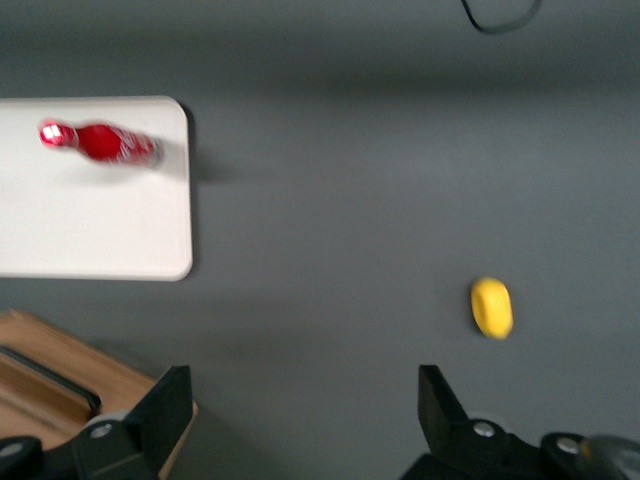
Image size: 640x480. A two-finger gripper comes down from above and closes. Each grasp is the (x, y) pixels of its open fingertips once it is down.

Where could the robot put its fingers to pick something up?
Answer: [[71, 110], [76, 166]]

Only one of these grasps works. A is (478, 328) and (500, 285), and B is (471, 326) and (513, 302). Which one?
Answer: B

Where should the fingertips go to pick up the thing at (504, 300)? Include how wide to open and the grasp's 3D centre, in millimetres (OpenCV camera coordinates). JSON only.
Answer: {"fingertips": [[465, 311], [513, 302]], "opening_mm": 70, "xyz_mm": [239, 97, 558]}

